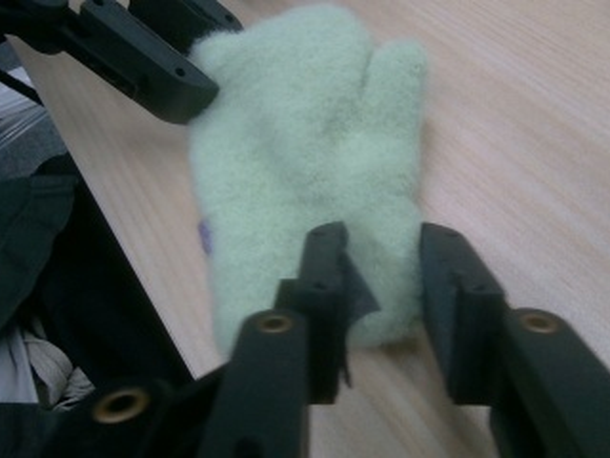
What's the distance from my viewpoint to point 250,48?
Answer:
0.117 meters
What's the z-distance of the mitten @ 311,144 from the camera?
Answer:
0.099 meters
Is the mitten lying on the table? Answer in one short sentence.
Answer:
Yes, the mitten is lying on the table.
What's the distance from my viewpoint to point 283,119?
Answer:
0.102 meters
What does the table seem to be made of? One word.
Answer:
Wood
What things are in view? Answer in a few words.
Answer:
Pale green mitten, table, black gripper parts, dark fabric.
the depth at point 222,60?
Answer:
0.122 meters
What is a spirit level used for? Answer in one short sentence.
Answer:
A spirit level is used to check whether a surface is perfectly horizontal or vertical.
